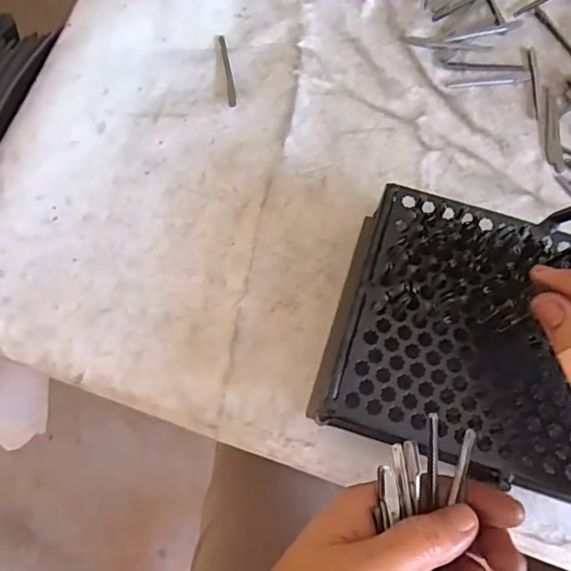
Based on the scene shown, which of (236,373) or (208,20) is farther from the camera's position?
(208,20)

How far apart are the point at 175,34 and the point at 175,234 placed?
0.173m

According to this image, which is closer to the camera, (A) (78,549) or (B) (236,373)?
(B) (236,373)

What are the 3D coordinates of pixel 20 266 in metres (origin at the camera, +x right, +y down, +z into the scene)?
(-0.178, -0.012, 0.366)

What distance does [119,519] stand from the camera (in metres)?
0.905

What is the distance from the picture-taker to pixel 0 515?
2.827 feet

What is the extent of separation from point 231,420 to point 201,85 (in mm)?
253

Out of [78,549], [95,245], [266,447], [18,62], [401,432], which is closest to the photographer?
[401,432]

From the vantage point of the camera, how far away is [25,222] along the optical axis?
1.233 ft

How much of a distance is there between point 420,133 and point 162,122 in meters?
0.194

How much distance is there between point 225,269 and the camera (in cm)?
36.9

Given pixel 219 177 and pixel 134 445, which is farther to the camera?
pixel 134 445

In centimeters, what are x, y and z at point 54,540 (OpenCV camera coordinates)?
(-36.6, 40.5, 86.1)

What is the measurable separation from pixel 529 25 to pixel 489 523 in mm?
394

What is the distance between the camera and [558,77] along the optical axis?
42.6 centimetres

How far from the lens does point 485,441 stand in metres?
0.281

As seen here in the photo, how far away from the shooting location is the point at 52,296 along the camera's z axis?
0.361 meters

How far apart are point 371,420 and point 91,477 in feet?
2.525

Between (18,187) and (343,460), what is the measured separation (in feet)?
0.951

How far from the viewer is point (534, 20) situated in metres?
0.446

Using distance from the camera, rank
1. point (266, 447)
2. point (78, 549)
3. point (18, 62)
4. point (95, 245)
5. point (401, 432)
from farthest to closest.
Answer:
point (78, 549)
point (18, 62)
point (95, 245)
point (266, 447)
point (401, 432)

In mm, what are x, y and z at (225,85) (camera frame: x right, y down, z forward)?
(-47, -154, 418)

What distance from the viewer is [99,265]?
1.218 ft
